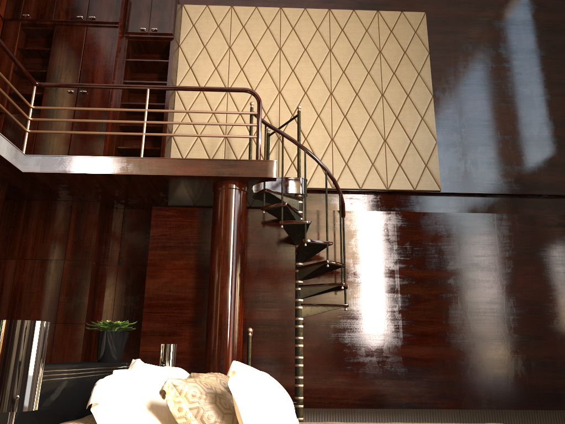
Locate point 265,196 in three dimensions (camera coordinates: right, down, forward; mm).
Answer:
(-158, -142, 4589)

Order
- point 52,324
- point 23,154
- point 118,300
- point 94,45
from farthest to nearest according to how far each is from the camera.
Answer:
point 94,45
point 118,300
point 52,324
point 23,154

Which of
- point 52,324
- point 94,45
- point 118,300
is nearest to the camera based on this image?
point 52,324

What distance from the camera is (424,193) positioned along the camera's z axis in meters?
5.49

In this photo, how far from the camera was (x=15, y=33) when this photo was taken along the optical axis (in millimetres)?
5278

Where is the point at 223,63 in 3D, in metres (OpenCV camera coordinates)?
(-0.70, -1.76, 5.79)

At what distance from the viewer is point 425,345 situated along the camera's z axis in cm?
440

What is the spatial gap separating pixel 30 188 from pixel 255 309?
95.3 inches

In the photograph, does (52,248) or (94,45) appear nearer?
(52,248)

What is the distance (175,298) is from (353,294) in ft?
5.32

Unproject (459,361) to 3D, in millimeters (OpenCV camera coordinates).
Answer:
(1577, 1336, 4363)

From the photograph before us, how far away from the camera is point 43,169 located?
4.24m

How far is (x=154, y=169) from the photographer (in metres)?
4.27

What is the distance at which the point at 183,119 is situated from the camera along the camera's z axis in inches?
219

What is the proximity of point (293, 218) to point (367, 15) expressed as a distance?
3077 mm

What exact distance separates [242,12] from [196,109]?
1.42m

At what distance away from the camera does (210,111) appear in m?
4.49

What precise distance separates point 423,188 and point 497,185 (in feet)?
2.83

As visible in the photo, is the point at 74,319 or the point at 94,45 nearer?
the point at 74,319

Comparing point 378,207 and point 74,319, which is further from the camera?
point 378,207

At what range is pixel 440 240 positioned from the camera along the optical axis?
15.3 ft

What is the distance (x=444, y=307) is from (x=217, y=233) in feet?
7.18

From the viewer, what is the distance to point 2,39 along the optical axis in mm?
5252
